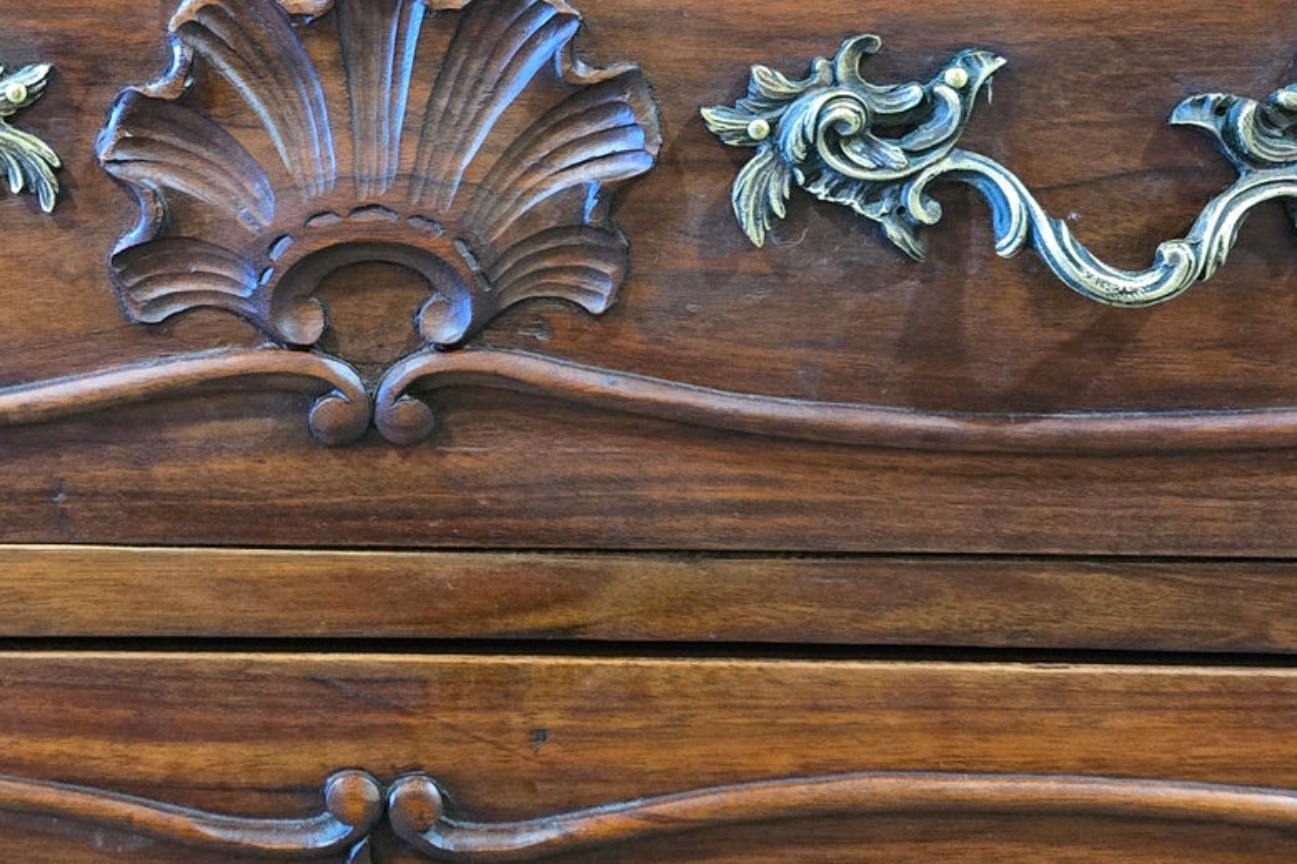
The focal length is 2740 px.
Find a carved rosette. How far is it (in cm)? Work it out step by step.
Pixel: (380, 145)
Edge pixels: (110, 170), (655, 127)
Size in the image = sqrt((655 - 110)**2 + (170 - 127)**2) = 547 px
Physical size ~ 12.4 cm
Depth = focal length * physical size / size in the image = 2740 * 12.4 / 547 = 62.1 cm
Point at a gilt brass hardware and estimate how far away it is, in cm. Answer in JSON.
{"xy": [1261, 148], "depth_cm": 60.4}
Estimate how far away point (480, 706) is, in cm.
63.9
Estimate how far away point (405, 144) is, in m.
0.622
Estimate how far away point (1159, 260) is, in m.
0.601
